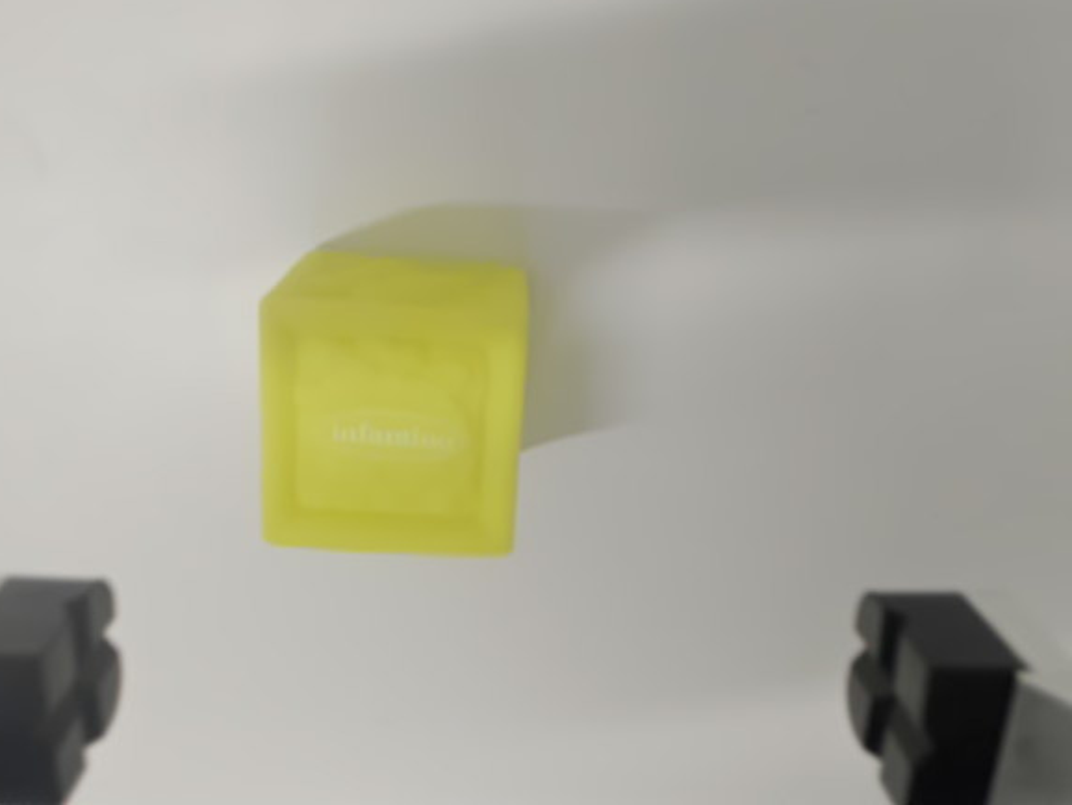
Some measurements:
- object width the yellow cube (cm): 5.4
- the yellow cube z distance from camera (cm): 19.2
